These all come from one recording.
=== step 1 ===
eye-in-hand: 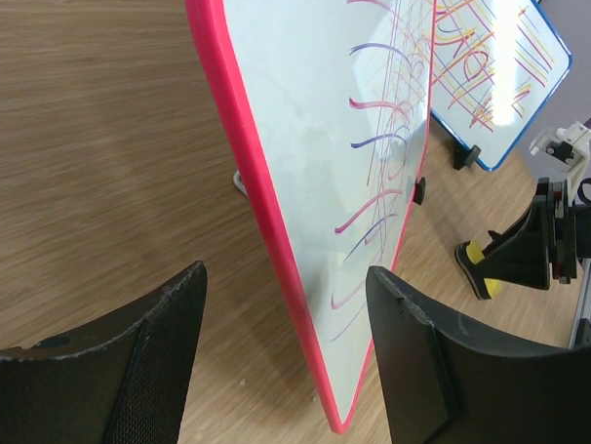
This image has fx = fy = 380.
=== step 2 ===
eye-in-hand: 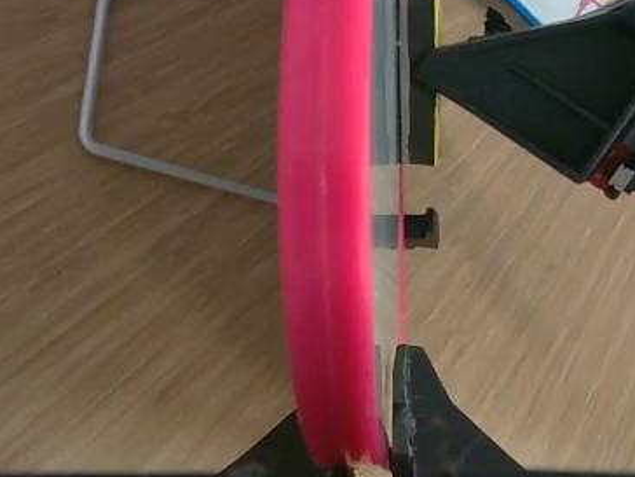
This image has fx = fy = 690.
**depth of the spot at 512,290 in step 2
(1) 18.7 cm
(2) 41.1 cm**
2

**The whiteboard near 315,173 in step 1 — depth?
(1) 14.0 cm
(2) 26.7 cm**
1

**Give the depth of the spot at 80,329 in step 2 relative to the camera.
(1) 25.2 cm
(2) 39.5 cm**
1

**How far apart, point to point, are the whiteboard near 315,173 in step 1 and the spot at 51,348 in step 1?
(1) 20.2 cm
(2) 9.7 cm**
2

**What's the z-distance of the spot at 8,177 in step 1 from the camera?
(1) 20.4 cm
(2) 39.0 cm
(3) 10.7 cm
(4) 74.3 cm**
1

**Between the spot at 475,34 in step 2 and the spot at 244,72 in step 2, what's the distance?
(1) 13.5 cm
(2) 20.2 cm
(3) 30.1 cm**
2

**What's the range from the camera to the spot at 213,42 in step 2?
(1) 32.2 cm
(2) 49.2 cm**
1

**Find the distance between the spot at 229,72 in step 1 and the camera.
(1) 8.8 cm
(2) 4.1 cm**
1

